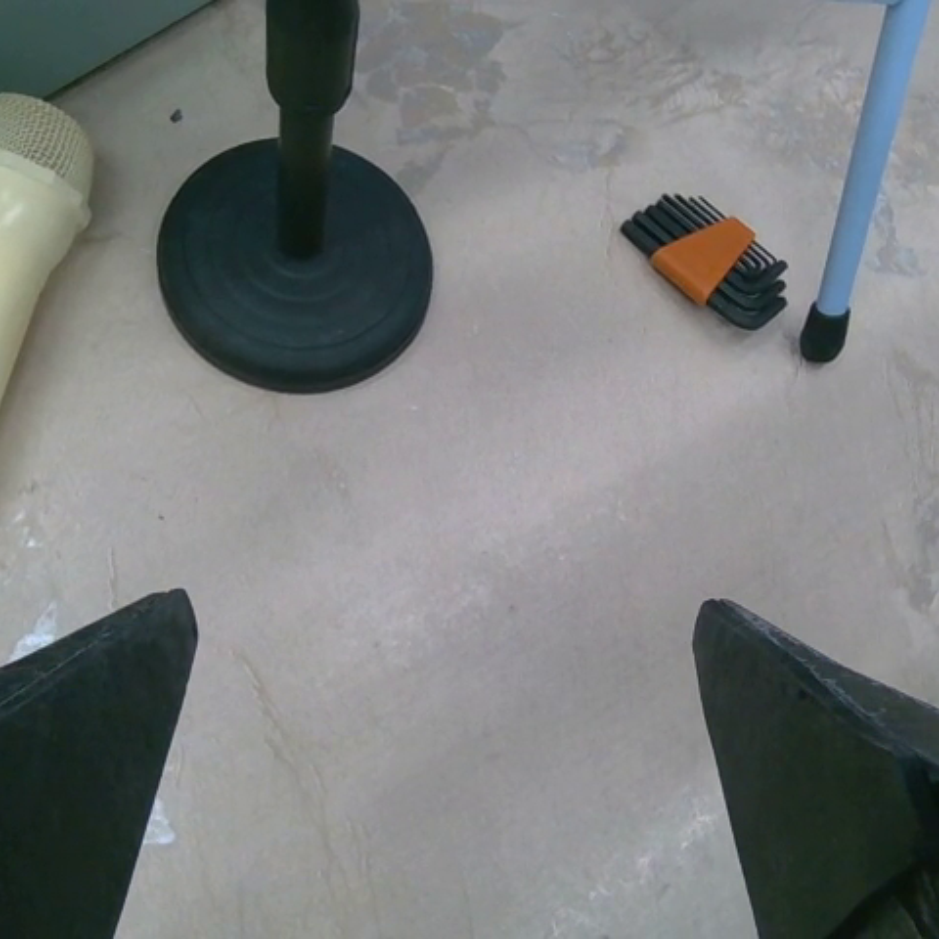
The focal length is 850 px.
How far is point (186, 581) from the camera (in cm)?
30.7
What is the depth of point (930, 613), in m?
0.38
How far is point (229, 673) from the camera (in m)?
0.30
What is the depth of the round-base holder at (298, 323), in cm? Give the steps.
Actual size ≈ 10.7 cm
Edge pixels: (157, 250), (431, 284)
Apparent size = √((431 - 157)² + (284 - 250)²) = 276 px
Distance from the camera = focal length × actual size / apparent size = 850 × 10.7 / 276 = 33.0 cm
